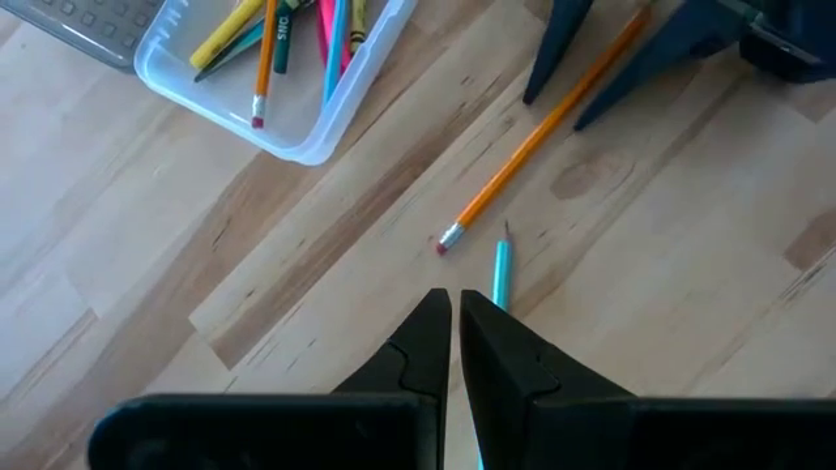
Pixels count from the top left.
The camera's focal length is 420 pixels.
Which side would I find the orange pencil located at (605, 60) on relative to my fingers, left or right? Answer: Hmm, right.
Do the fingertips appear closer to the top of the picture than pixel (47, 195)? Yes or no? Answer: No.
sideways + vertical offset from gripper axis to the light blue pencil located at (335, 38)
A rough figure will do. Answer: Shift 6 cm to the left and 8 cm up.
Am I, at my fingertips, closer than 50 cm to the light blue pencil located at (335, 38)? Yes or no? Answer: yes
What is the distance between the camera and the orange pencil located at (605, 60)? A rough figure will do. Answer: I'd estimate 24 cm.
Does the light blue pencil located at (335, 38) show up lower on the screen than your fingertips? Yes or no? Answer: No.
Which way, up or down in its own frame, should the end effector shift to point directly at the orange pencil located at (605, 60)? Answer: To aim directly at the orange pencil located at (605, 60), the end effector must shift, in its own frame, up.
